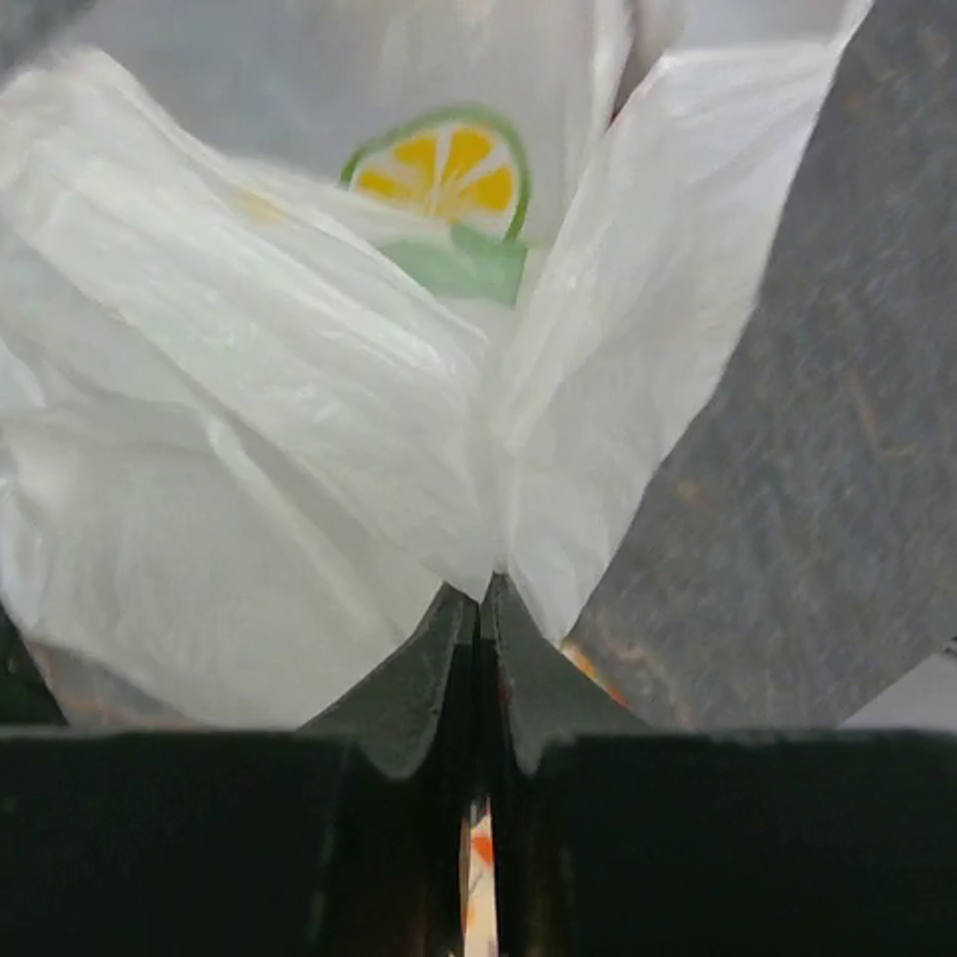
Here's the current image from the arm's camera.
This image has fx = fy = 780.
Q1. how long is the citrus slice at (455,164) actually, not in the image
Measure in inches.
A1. roughly 3.0 in

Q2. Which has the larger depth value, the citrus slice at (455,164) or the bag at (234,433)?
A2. the citrus slice

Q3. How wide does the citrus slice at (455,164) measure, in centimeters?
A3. roughly 5.3 cm

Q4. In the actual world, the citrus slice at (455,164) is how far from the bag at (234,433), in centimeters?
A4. roughly 16.9 cm

